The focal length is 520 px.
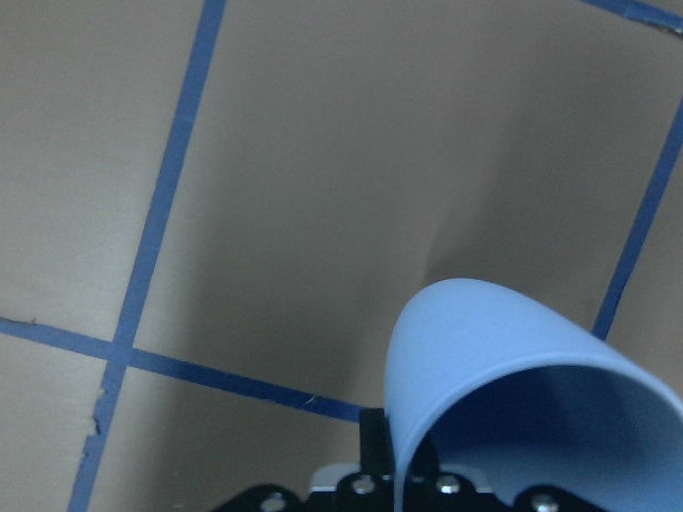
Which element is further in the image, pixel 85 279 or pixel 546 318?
pixel 85 279

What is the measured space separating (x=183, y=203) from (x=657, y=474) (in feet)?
0.72

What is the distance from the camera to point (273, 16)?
0.810 ft

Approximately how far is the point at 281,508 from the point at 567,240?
22.2 centimetres

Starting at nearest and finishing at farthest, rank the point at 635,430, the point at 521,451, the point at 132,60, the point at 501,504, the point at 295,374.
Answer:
the point at 501,504 → the point at 635,430 → the point at 521,451 → the point at 132,60 → the point at 295,374

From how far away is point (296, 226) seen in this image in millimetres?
262

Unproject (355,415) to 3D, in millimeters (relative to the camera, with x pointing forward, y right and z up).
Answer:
(278, 8, -86)

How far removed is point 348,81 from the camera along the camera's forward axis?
0.831ft

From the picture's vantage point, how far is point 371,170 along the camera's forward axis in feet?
0.85

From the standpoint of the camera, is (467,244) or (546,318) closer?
(546,318)

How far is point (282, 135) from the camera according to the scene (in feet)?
0.84

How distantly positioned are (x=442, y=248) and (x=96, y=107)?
0.18 meters

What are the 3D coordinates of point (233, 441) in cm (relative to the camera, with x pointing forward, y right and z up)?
(27.6, -5.7, -9.9)

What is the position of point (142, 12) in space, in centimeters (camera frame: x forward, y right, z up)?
(24.3, -9.3, 11.4)

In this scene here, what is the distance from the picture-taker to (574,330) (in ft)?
0.54

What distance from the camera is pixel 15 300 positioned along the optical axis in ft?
0.85

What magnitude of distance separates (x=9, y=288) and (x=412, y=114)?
0.22 meters

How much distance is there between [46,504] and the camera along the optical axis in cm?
27.4

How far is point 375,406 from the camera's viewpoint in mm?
279

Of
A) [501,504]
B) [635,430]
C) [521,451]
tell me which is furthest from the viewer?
[521,451]

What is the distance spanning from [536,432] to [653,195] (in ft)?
0.52

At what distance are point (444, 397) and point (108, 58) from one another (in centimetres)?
22.0

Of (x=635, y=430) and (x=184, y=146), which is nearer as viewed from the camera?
(x=635, y=430)
